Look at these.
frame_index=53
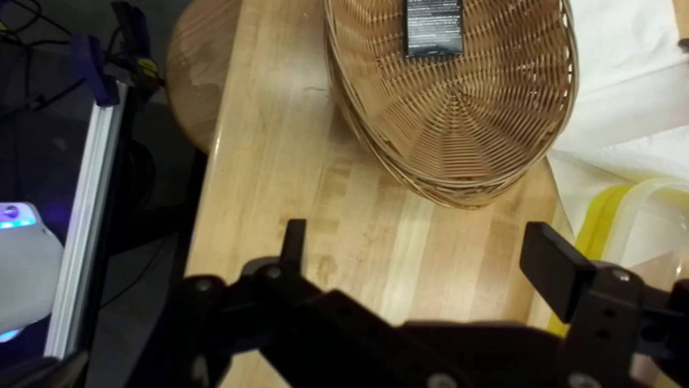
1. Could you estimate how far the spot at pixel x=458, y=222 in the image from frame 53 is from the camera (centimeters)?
35.5 cm.
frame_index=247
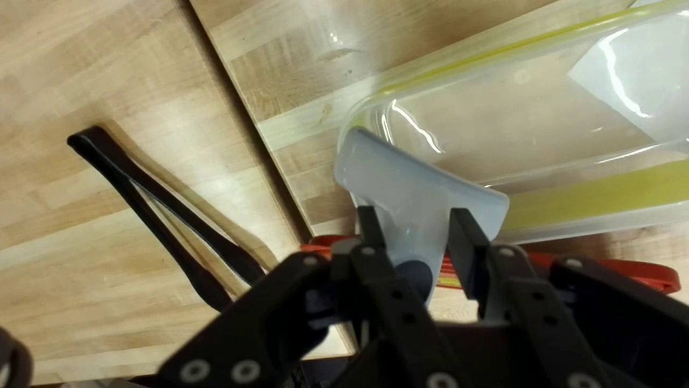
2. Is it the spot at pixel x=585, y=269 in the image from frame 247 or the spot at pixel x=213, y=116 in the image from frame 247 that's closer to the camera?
The spot at pixel x=585, y=269 in the image from frame 247.
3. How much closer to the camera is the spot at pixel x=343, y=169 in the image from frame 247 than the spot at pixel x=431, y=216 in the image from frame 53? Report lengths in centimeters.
18.6 cm.
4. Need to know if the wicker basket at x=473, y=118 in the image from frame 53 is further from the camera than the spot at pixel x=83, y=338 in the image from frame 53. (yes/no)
No.
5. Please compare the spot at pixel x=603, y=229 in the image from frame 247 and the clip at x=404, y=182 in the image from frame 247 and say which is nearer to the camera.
The clip at x=404, y=182 in the image from frame 247.
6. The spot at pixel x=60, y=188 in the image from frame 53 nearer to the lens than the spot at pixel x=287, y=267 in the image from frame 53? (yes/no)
No.
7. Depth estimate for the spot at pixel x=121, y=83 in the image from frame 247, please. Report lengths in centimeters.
33.9 cm.
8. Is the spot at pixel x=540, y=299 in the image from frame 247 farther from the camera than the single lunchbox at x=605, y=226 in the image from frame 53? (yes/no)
No.
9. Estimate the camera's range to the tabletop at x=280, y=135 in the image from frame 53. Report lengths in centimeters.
35.3 cm.
